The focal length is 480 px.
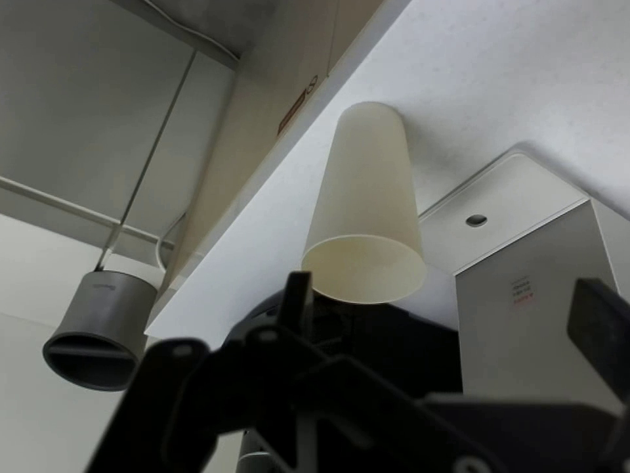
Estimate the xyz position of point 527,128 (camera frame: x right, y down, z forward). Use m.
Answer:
(0.182, -0.093, 0.400)

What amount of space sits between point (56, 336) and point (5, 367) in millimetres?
320

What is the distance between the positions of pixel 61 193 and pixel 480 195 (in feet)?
2.452

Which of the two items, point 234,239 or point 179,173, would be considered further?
point 179,173

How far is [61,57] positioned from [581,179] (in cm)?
99.3

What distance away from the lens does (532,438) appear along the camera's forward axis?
8.4 centimetres

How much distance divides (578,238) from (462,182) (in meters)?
0.118

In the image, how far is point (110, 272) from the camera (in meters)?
0.941

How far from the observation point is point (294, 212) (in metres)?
0.531

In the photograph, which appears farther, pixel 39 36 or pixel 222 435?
pixel 39 36

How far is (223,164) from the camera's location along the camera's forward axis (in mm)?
869

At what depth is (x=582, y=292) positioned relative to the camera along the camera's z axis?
0.481 feet

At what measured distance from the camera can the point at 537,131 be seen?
0.402 meters

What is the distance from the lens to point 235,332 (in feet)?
2.331

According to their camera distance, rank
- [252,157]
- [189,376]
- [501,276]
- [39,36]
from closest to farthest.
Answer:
[189,376], [501,276], [252,157], [39,36]

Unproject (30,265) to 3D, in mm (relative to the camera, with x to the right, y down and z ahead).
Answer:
(-531, 55, 952)

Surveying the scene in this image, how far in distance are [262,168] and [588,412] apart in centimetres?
46.1

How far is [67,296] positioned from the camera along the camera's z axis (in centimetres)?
103.9

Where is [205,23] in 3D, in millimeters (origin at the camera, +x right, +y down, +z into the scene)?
(-280, -550, 1278)

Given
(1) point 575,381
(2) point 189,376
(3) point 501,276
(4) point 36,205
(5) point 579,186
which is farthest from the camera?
(4) point 36,205

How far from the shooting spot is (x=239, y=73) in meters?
1.235

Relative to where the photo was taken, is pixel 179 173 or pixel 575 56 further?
pixel 179 173

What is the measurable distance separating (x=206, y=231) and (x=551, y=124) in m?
0.524
